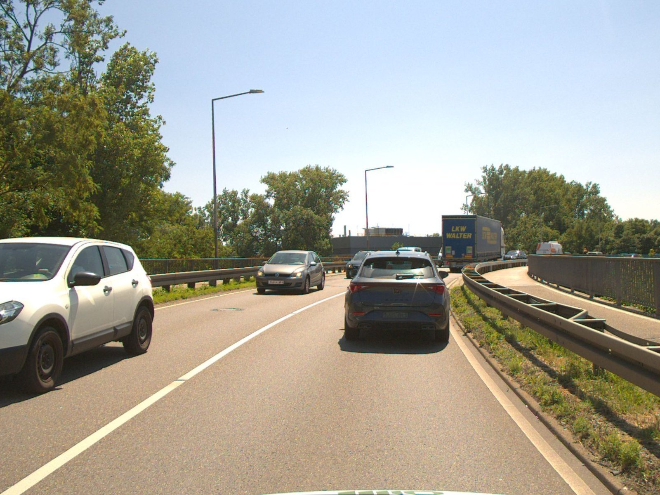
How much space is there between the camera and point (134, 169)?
2358 centimetres

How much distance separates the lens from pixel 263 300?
19368 mm

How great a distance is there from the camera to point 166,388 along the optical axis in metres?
7.19

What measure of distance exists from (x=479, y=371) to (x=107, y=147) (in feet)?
56.8

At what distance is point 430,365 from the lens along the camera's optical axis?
28.6 feet

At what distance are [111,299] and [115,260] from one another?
786 millimetres

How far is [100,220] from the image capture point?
65.5 ft

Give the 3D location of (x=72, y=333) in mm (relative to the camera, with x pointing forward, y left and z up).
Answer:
(7536, 2865, -907)

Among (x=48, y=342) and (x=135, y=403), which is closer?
(x=135, y=403)

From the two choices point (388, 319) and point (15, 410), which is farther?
point (388, 319)

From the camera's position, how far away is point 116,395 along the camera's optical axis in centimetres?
701

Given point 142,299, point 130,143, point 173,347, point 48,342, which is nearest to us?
point 48,342

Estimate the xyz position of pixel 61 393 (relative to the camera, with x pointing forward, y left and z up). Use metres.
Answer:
(6.97, 2.76, -1.43)

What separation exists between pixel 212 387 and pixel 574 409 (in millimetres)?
3735

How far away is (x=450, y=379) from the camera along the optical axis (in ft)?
25.2

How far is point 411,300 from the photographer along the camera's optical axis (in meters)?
9.80

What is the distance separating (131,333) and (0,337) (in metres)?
2.71

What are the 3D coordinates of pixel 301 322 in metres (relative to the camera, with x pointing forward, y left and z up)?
(13.70, 0.58, -1.47)

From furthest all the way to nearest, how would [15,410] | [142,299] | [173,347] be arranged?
[173,347] > [142,299] > [15,410]

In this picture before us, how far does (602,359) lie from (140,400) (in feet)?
14.4

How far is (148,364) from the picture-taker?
8.77 m

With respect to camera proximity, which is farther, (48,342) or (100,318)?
(100,318)

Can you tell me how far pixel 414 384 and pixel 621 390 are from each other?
88.5 inches
